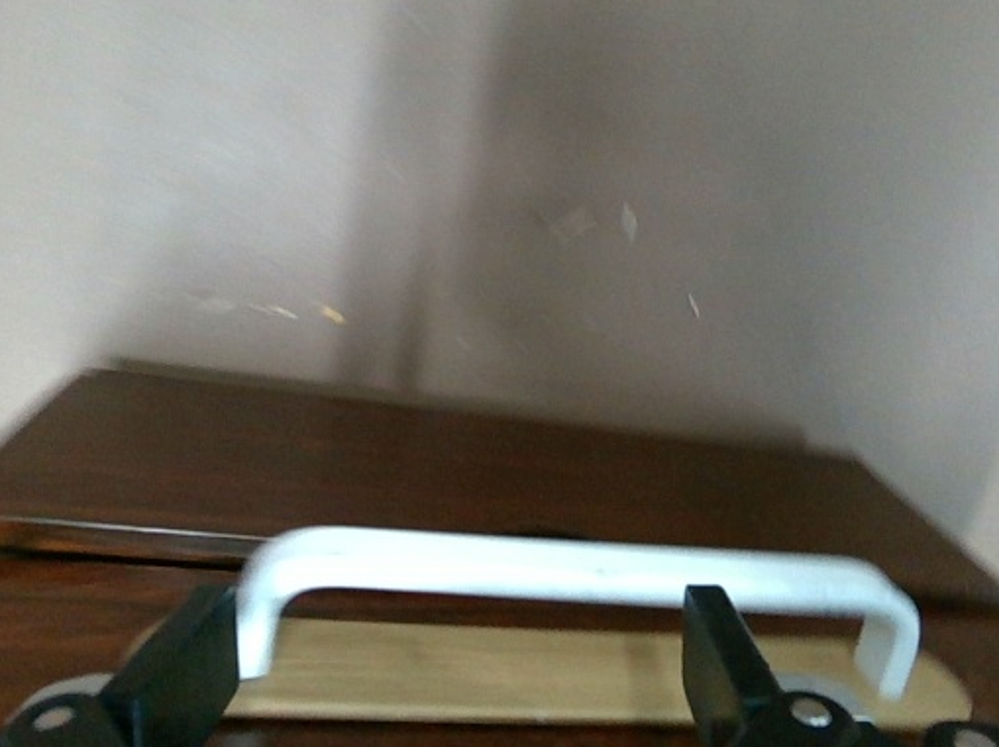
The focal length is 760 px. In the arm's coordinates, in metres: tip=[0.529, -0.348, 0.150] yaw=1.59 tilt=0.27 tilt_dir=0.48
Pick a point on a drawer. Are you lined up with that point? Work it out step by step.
Drawer: pixel (464, 516)
Spot straight below the gripper: (459, 590)
Offset right in the picture ≈ 0.005 m
Offset up in the picture ≈ -0.023 m, ignoring height (the point only appears above the landing spot because of the viewpoint)
Picture right, in the arm's axes = (cos(yaw), sin(yaw)) = (cos(1.59), sin(1.59)) = (-0.019, 1.000)
Picture up, in the arm's axes = (-sin(yaw), cos(yaw)) = (-1.000, -0.019)
Move = offset right · picture right + offset up · picture up = 0.005 · (-0.019, 1.000) + (-0.023) · (-1.000, -0.019) = (0.023, 0.005) m
Target = tip + move = (0.529, -0.348) + (0.023, 0.005) = (0.552, -0.343) m
Length of the move = √(0.023² + 0.005²) = 0.024 m
Lined up (within 0.02 m)? 0.024 ≥ 0.02, so no
